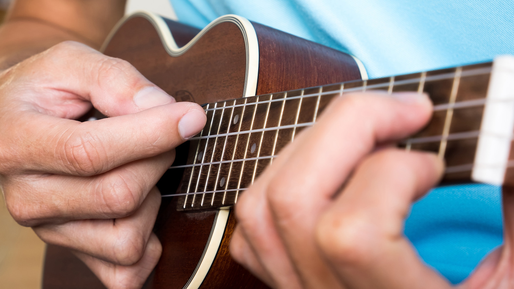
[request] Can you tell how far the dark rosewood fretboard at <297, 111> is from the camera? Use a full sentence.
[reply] From the viewpoint of this photo, the dark rosewood fretboard at <297, 111> is 31.6 cm away.
